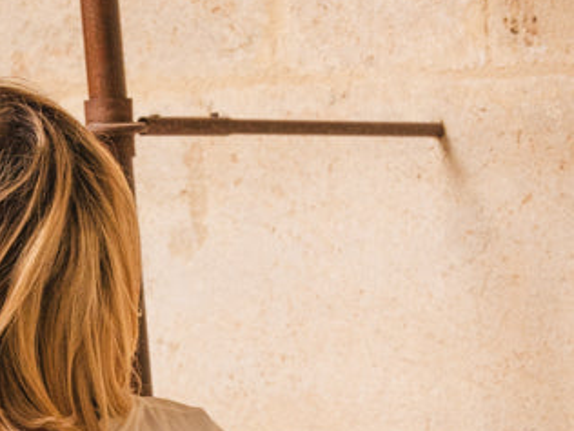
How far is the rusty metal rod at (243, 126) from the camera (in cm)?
306.0
